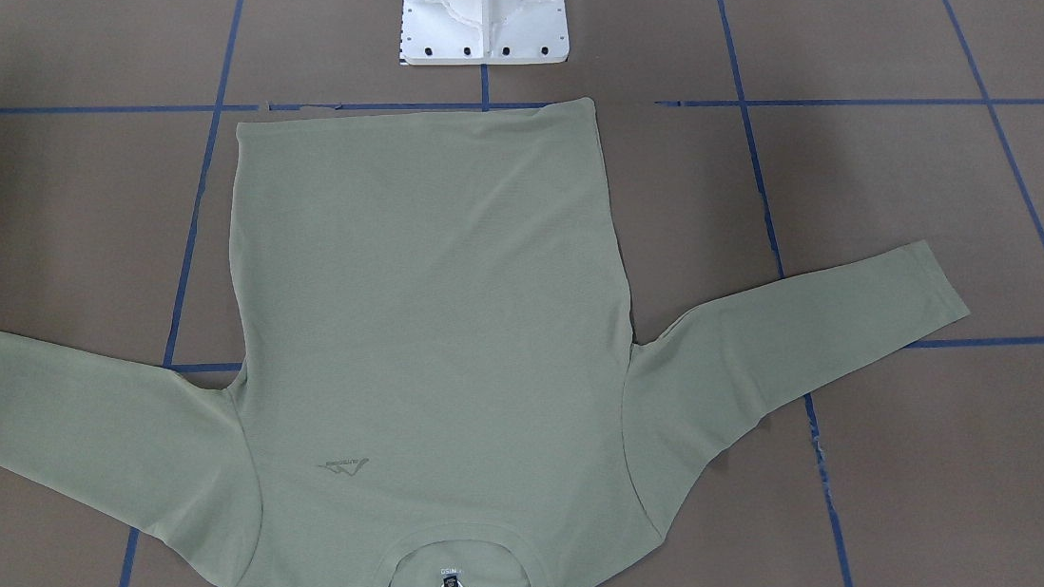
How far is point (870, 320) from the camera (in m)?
0.88
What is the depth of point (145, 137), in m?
0.95
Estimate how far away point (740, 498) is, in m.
0.78
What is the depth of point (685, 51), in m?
1.06
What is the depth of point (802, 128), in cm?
101.2
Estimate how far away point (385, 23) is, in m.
1.06
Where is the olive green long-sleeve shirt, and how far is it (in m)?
(443, 378), 0.816 m
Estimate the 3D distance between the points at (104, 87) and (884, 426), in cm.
118.7
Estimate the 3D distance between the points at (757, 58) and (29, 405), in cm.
112.7
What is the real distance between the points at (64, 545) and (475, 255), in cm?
57.2
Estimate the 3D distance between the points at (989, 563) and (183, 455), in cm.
94.1
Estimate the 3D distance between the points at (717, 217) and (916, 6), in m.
0.58
